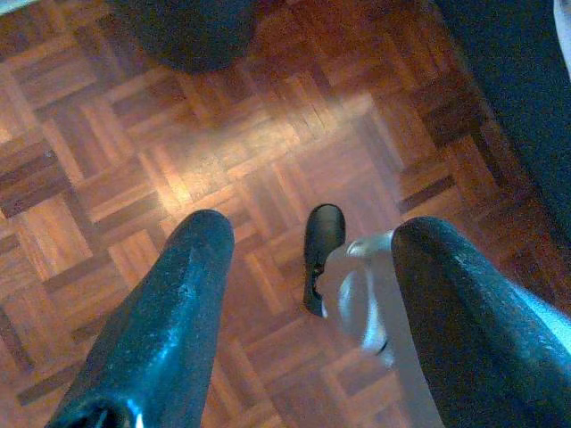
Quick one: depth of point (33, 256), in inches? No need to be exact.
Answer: 26 in
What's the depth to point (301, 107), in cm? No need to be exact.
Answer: 68 cm
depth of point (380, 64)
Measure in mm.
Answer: 689 mm
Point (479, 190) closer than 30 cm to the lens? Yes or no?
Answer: No
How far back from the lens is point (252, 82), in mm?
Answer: 674 mm
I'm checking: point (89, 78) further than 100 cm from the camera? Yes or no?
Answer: No
